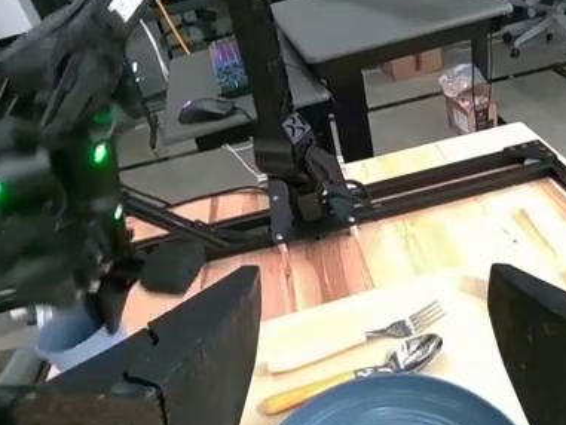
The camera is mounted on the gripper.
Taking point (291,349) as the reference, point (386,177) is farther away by 9.5 inches.
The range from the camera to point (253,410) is 20.0 inches.
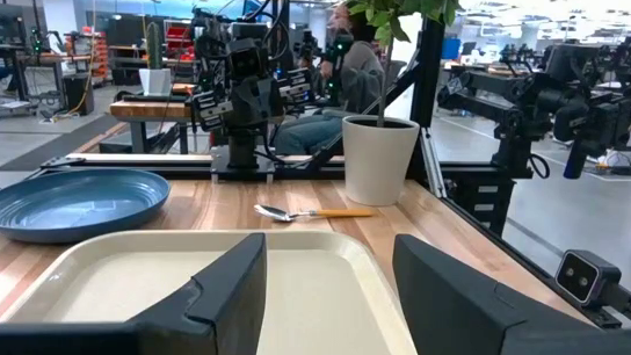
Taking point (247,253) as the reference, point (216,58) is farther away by 23.3 inches.
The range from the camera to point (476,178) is 33.4 inches.
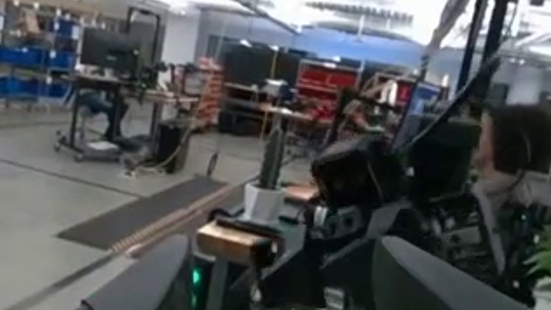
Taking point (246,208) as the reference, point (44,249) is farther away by 66.6 inches.
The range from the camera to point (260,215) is 82.4 inches.
